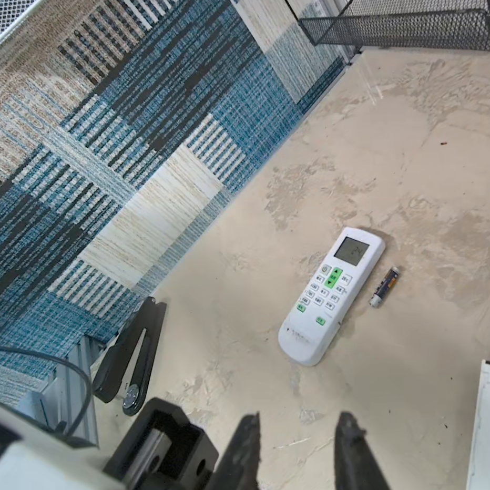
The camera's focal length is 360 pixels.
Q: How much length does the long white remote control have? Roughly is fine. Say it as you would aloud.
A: Fifteen centimetres.
